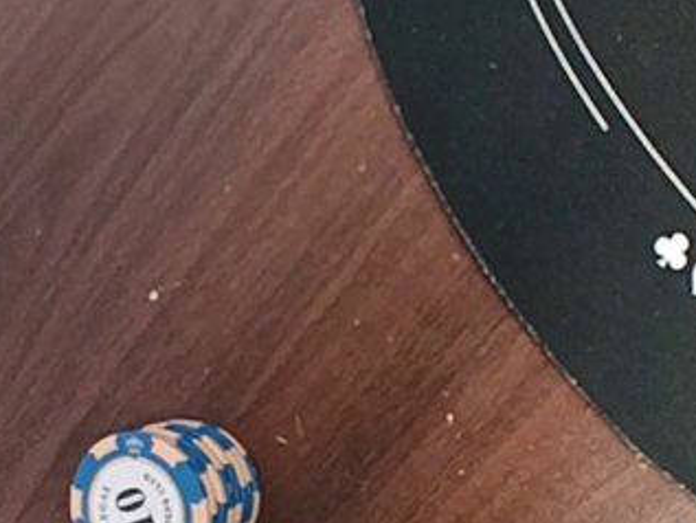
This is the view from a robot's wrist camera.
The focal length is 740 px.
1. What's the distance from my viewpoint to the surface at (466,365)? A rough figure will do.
18 cm
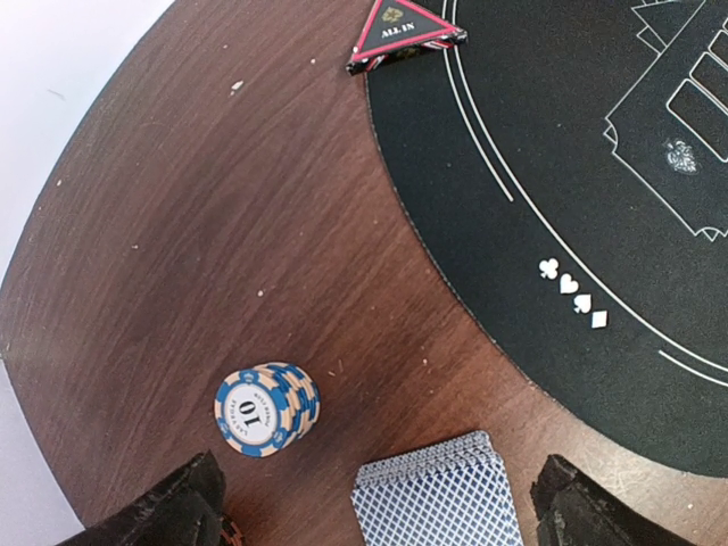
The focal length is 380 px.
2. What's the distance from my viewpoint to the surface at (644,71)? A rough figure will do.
15 cm
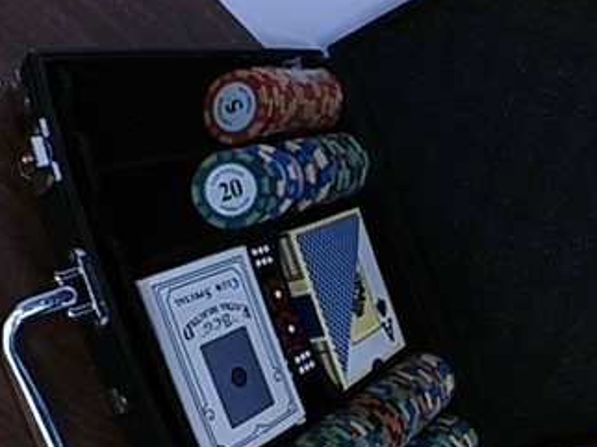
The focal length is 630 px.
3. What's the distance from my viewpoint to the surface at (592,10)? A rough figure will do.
29 cm
